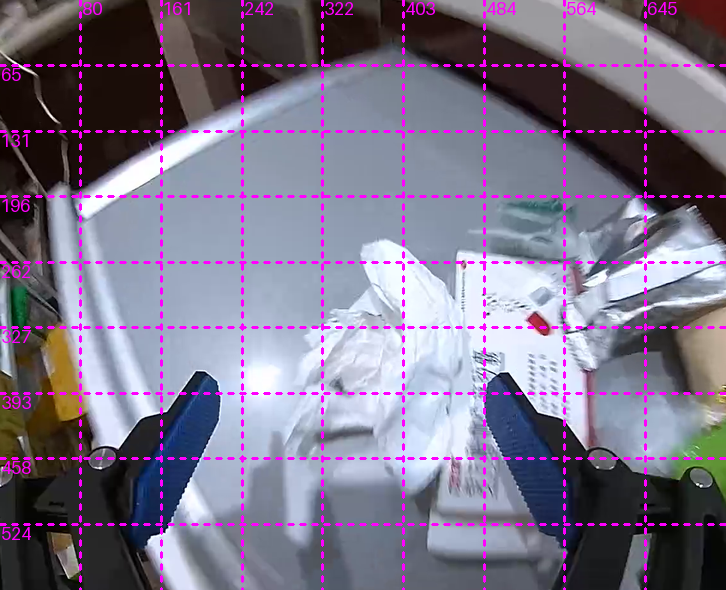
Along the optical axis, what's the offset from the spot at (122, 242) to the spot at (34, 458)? Depth difference is 6.0 inches.
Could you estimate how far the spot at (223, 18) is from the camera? Depth: 24.9 inches.
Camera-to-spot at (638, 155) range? Approximately 8.7 inches.
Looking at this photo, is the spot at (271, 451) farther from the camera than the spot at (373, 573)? Yes.
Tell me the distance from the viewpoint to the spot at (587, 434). The depth is 5.7 inches.
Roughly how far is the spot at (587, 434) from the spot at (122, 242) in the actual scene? 11.9 inches
